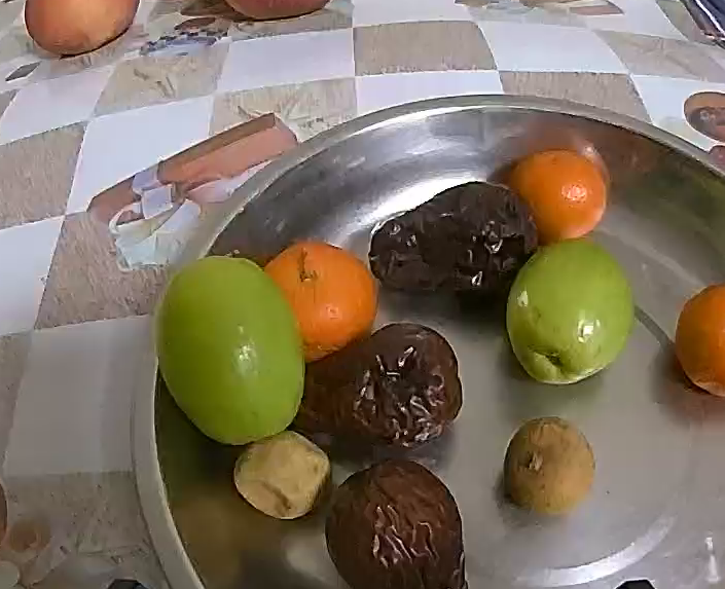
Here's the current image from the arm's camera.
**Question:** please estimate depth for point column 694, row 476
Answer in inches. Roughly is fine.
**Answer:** 7 inches

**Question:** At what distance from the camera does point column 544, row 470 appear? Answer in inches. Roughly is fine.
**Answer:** 6 inches

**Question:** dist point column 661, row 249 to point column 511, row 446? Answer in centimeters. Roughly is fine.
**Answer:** 11 centimeters

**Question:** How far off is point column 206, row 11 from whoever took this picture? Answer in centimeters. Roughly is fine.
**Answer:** 37 centimeters

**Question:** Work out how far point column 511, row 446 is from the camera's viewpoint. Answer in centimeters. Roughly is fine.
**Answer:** 17 centimeters

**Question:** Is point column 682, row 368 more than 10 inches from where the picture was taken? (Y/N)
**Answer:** N

